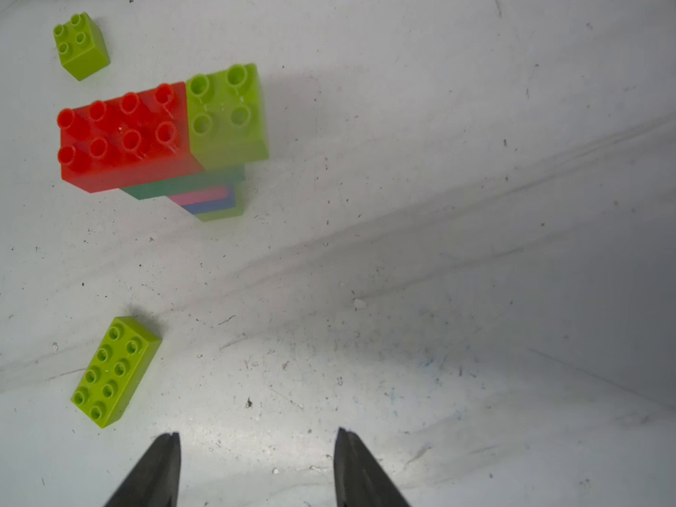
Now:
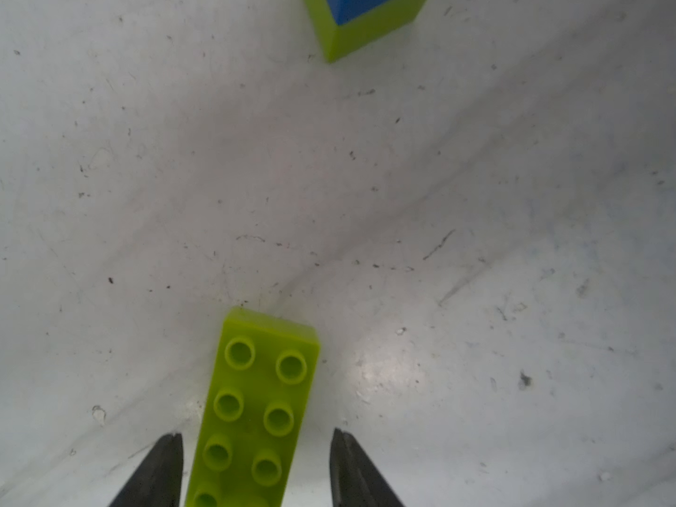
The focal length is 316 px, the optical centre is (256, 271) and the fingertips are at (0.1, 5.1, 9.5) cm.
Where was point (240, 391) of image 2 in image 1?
[109, 351]
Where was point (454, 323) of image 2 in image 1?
[224, 361]
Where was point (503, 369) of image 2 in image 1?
[240, 393]
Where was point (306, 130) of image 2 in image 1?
[185, 247]
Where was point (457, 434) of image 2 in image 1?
[211, 420]
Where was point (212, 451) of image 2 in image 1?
[89, 373]
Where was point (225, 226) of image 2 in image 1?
[138, 277]
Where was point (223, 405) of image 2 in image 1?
[100, 354]
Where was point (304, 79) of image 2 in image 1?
[192, 224]
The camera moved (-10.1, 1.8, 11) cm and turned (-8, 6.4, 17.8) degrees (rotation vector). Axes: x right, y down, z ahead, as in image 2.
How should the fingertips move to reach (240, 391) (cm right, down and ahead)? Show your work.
In image 1: (109, 351)
Lens distortion: small
Corrected for the turn = (109, 351) rotated by (8, -6.4, -17.8) degrees = (96, 356)
Disparity in x = 96 - 240 = -144 px
Pixels from centre = 96 - 256 = -160 px
Depth = (focal length * move right - pixels from centre * move ahead) / disparity = (316 * (-10.1) - (-160) * 11) / (-144) = (-3191.6 - (-1760)) / (-144) = -1431.6 / (-144) = 9.9 cm
Right of the camera: about -0.5 cm
Down from the camera: about 3.5 cm
Offset = (right, down, depth) - fingertips = (-0.5, 3.5, 9.9) - (0.1, 5.1, 9.5) = (-0.6, -1.6, 0.4) cm
Between the fingers? maybe
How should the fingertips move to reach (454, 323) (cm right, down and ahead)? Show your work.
In image 1: (224, 361)
Lens distortion: small
Corrected for the turn = (224, 361) rotated by (8, -6.4, -17.8) degrees = (212, 327)
Disparity in x = 212 - 454 = -242 px
Pixels from centre = 212 - 256 = -44 px
Depth = (focal length * move right - pixels from centre * move ahead) / disparity = (316 * (-10.1) - (-44) * 11) / (-242) = (-3191.6 - (-484)) / (-242) = -2707.6 / (-242) = 11.2 cm
Right of the camera = (x - centre x) * depth / focal length = (454 - 256) * 11.2 / 316 = 7.0 cm
Down from the camera = (y - centre y) * depth / focal length = (323 - 271) * 11.2 / 316 = 1.8 cm
Offset = (right, down, depth) - fingertips = (7.0, 1.8, 11.2) - (0.1, 5.1, 9.5) = (6.9, -3.3, 1.7) cm
Between the fingers? no
